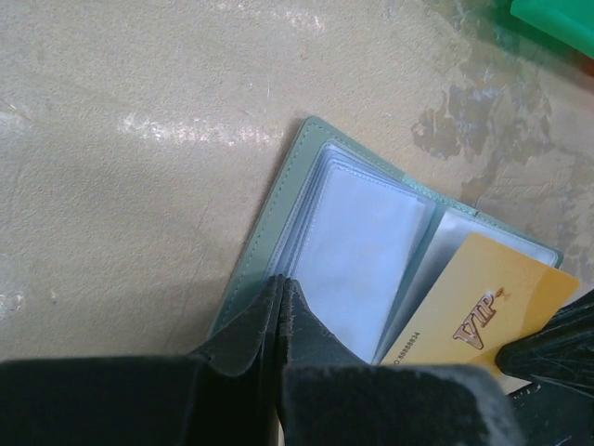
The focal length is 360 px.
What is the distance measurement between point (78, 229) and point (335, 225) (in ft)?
0.315

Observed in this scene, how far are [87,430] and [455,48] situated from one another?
21.8 centimetres

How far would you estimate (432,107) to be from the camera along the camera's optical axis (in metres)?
0.188

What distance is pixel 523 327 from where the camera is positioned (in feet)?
0.535

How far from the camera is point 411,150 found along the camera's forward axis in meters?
0.185

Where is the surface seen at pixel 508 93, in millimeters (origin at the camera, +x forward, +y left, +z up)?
(216, -124, 80)

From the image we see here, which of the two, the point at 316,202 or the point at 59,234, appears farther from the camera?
the point at 316,202

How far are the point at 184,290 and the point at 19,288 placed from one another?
2.04 inches

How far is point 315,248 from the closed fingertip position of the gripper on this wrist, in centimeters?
2.1

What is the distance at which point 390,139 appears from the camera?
178 mm

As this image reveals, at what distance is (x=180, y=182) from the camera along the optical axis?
0.438 ft

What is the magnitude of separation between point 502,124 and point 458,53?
56 millimetres

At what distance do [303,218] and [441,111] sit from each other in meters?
0.101

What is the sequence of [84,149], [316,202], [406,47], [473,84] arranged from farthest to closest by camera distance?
[473,84] → [406,47] → [316,202] → [84,149]

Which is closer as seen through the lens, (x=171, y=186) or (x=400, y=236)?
(x=171, y=186)

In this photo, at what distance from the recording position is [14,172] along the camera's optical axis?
0.110 m

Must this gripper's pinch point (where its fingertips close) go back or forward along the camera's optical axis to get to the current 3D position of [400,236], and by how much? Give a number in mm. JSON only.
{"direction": "forward", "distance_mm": 19}

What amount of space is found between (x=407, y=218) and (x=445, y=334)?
0.057 metres

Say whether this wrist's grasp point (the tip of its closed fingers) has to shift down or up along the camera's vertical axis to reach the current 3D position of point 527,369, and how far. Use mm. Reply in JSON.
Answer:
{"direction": "down", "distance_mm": 41}

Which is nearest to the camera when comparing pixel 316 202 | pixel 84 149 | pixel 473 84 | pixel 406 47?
pixel 84 149

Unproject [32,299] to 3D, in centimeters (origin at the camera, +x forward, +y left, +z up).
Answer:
(11.7, 8.8, -2.4)

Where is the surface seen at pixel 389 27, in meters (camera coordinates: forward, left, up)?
(0.168, -0.040, 0.093)

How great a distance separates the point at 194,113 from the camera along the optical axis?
0.132 metres

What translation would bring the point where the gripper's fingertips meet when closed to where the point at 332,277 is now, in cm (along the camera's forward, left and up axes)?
(1.2, -2.1, 0.2)

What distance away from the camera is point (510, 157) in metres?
0.226

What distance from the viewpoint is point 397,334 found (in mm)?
179
